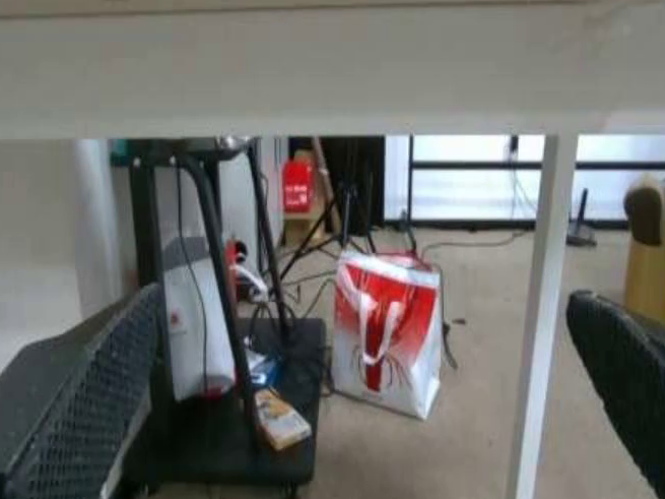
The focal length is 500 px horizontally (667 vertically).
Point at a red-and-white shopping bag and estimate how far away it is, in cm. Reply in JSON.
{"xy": [388, 339], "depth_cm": 132.2}
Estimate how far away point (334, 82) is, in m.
0.243
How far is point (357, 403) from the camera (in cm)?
141.9
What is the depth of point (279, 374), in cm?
136.8
